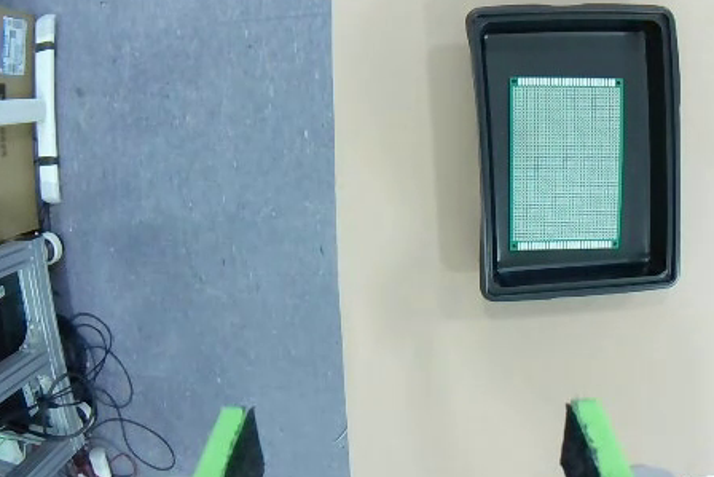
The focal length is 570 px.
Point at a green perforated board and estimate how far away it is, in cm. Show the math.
Pixel: (564, 118)
Edges: (567, 78), (567, 249)
Size in pixels = 249 − 78 = 171 px
Real size ≈ 11.9 cm
Distance = focal length × real size / size in pixels = 570 × 11.9 / 171 = 39.7 cm
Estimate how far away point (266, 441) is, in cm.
145.2
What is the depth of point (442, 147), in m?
0.388
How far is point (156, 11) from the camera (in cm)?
121.6
